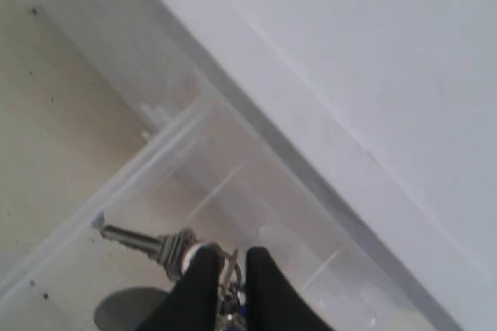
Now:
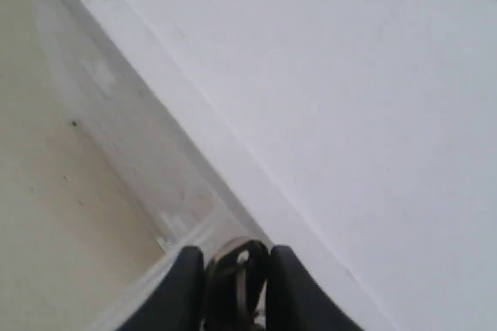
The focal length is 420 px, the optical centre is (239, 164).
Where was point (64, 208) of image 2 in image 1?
[37, 110]
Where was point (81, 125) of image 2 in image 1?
[43, 13]
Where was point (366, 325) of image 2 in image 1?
[391, 219]
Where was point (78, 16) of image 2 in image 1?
out of view
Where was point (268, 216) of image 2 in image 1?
[271, 98]
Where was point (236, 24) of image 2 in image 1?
out of view
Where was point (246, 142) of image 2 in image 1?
[238, 4]
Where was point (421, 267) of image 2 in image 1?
[454, 149]
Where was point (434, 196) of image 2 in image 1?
[471, 64]
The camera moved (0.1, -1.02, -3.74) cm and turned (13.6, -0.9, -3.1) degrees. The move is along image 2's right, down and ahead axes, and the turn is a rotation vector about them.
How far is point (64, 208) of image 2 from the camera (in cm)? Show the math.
Same point in image 1: (37, 110)
Lens distortion: small
Corrected for the turn = (37, 110) rotated by (-13.6, 0.9, 3.1) degrees = (47, 200)
Parallax in x = 47 − 64 = -17 px
Pixels from centre = 47 − 239 = -192 px
Depth = (focal length × move right − pixels from centre × move ahead) / parallax = (420 × 0.1 − (-192) × (-3.74)) / (-17) = (42 − 718.08) / (-17) = -676.08 / (-17) = 39.8 cm
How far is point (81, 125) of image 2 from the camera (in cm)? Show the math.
Same point in image 1: (43, 13)
Lens distortion: small
Corrected for the turn = (43, 13) rotated by (-13.6, 0.9, 3.1) degrees = (67, 110)
Parallax in y = 110 − 125 = -15 px
Pixels from centre = 110 − 164 = -54 px
Depth = (focal length × move down − pixels from centre × move ahead) / parallax = (420 × (-1.02) − (-54) × (-3.74)) / (-15) = (-428.4 − 201.96) / (-15) = -630.36 / (-15) = 42.0 cm
